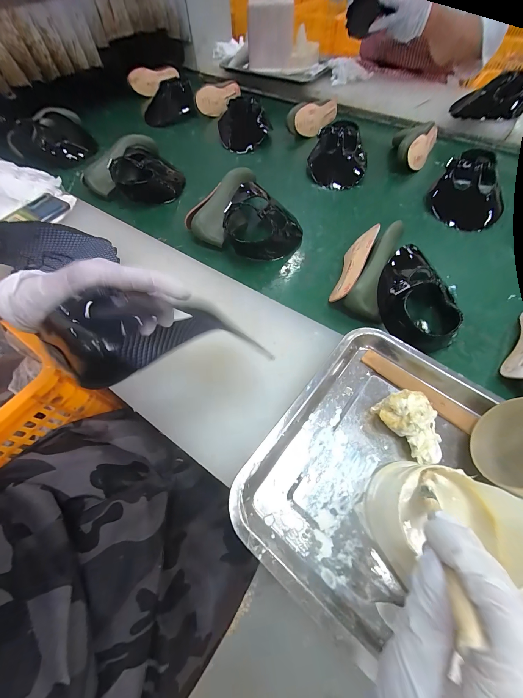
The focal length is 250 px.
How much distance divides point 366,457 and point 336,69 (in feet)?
3.56

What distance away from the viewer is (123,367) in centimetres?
27.1

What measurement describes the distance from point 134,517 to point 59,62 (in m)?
1.25

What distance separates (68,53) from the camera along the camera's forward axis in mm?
792

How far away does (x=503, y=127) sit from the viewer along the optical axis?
653 mm

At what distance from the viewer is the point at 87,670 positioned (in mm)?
226

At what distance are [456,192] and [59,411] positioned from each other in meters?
0.91

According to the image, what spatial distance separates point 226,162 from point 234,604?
1.01 meters

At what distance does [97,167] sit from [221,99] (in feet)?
1.63

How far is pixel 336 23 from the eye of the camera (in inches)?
41.69

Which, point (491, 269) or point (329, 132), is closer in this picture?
point (491, 269)

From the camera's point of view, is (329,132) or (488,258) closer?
(488,258)

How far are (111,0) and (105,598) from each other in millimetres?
1536

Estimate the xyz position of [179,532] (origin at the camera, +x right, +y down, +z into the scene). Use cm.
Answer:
(-11.2, 25.0, 33.8)

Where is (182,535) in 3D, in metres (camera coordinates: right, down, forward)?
(-0.107, 0.254, 0.336)

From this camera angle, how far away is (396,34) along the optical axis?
0.69 meters

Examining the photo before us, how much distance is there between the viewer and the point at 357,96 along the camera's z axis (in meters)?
0.73

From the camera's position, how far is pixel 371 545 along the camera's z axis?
23.4 centimetres

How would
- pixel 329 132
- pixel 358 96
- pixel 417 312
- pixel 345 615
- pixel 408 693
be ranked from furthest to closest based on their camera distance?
pixel 358 96 → pixel 329 132 → pixel 417 312 → pixel 345 615 → pixel 408 693

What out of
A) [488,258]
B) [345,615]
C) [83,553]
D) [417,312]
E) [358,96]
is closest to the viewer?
[345,615]

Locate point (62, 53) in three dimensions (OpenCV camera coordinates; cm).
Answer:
(-61.9, -91.8, 76.7)

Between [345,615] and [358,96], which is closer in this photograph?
[345,615]

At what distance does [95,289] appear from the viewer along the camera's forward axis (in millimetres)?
200
